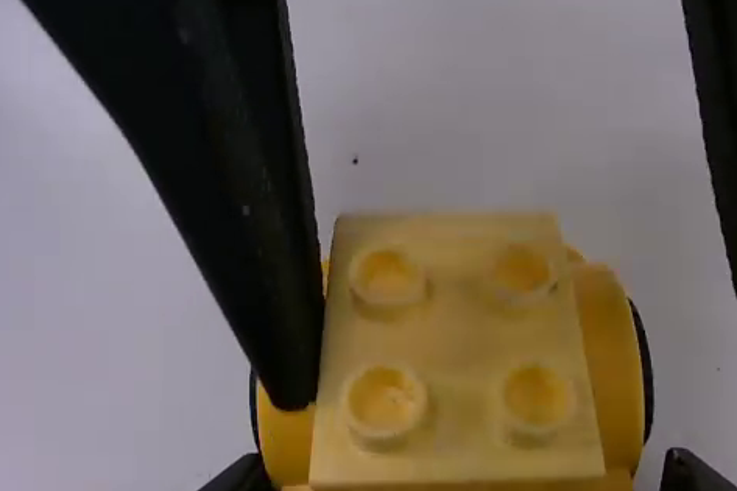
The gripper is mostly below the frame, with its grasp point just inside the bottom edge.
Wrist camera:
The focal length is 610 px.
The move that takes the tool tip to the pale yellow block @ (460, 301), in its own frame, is 0.001 m left, 0.033 m up and 0.000 m back.
